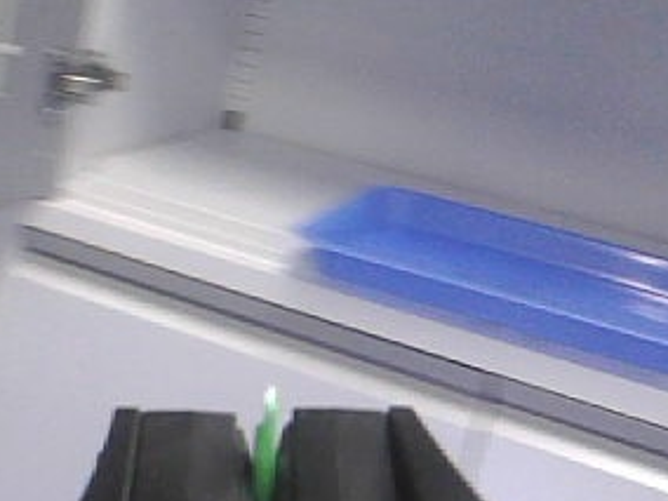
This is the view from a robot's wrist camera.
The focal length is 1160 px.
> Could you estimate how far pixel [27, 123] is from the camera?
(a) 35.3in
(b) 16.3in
(a)
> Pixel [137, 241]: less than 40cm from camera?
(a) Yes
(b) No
(b)
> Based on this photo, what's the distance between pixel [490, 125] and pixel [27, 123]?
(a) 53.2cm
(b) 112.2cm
(a)
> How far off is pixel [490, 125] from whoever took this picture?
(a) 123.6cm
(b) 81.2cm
(a)
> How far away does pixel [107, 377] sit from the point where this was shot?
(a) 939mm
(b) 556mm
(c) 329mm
(a)
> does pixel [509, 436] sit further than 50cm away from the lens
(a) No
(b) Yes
(b)
